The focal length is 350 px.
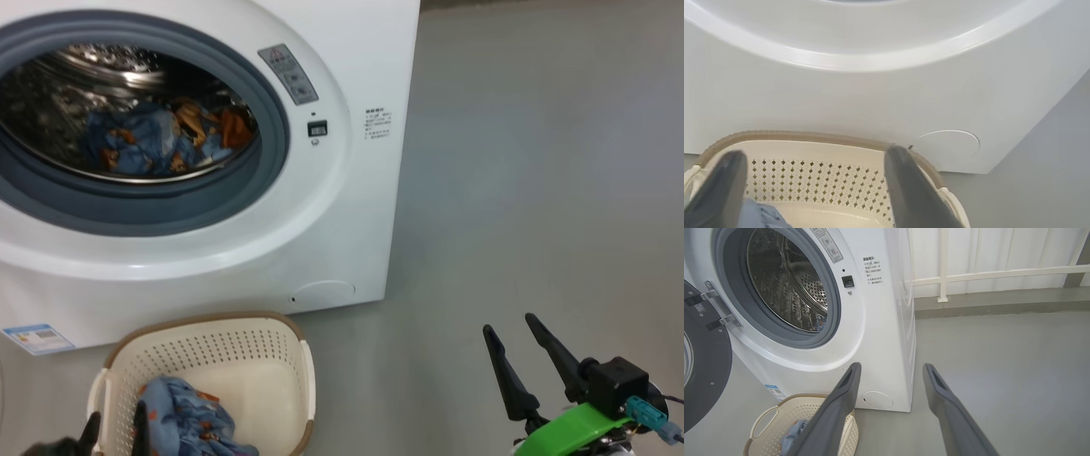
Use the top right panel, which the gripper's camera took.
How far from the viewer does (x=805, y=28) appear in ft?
1.130

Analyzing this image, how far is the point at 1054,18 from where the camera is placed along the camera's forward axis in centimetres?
35.5

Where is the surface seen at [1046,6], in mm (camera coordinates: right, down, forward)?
(146, -101, 344)

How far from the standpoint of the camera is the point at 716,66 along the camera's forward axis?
34.4 cm

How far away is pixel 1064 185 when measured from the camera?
0.659 m

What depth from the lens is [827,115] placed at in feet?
1.424

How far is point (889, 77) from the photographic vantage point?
1.285 feet

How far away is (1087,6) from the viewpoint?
1.147 feet

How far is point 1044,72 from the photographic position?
16.47 inches

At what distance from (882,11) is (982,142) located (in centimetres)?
26.4

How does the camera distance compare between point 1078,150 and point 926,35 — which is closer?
point 926,35

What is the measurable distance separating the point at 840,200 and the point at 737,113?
0.644 ft

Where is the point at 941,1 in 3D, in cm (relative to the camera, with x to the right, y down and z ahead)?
(5.1, -10.8, 34.4)

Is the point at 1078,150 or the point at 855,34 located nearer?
the point at 855,34

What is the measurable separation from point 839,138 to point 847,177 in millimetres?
75

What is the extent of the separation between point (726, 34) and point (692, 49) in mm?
40

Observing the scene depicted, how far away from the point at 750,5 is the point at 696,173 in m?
0.180

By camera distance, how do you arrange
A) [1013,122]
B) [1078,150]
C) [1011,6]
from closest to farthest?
[1011,6], [1013,122], [1078,150]

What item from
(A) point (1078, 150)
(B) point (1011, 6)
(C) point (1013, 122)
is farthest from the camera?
(A) point (1078, 150)

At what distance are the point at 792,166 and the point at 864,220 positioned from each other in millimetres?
140

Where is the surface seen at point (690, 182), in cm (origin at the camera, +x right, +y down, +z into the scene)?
(-19.5, 7.0, 32.6)

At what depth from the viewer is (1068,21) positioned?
0.360 metres

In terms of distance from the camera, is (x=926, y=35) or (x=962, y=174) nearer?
(x=926, y=35)
